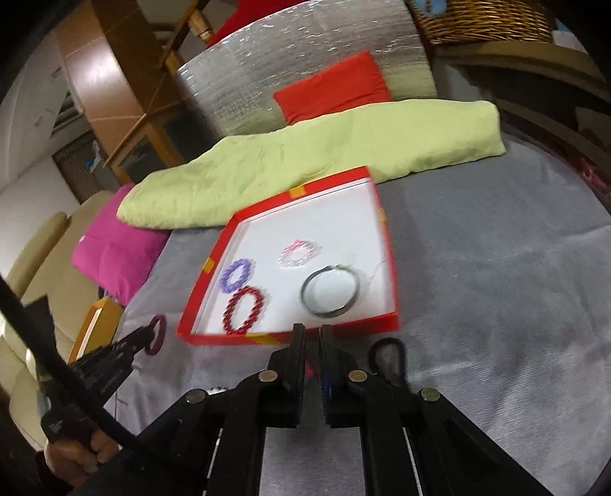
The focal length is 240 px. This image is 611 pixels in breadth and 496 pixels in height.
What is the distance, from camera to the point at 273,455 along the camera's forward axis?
146 millimetres

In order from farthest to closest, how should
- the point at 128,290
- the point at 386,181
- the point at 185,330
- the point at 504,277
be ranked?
the point at 128,290 > the point at 386,181 > the point at 185,330 > the point at 504,277

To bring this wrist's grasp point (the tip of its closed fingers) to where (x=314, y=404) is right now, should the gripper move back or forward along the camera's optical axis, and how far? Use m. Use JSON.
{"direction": "forward", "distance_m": 0.039}

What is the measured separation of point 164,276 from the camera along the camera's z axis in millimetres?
452

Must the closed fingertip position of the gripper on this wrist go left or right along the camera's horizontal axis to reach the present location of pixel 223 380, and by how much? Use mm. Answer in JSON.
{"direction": "left", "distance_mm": 93}

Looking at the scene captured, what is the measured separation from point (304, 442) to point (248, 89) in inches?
42.37

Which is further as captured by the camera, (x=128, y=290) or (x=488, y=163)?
(x=128, y=290)

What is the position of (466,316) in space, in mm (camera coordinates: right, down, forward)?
(133, 40, 164)

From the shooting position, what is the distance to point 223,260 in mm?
373

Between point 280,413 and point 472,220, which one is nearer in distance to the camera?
point 280,413

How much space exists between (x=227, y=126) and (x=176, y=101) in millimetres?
299

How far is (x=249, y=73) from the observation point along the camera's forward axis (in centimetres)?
66.9

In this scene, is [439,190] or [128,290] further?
[128,290]

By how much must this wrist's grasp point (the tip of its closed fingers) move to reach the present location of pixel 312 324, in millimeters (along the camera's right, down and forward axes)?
(2, 17, 92)

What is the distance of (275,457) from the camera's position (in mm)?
144

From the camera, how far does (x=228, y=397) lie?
0.237 feet

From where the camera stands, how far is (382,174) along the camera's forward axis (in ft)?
1.12

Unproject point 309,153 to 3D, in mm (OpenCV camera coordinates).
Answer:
(0, -209, 389)

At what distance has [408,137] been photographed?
317mm

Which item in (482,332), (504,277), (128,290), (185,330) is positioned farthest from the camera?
(128,290)

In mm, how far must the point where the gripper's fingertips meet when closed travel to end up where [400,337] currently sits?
92

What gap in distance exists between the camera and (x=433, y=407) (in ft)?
0.20

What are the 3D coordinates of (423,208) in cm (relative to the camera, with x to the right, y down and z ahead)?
(14.9, -7.8, 27.5)

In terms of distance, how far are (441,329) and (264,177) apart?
0.38 meters

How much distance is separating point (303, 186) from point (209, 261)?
0.20m

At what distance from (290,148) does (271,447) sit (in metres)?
0.46

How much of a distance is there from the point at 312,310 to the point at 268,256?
12.8cm
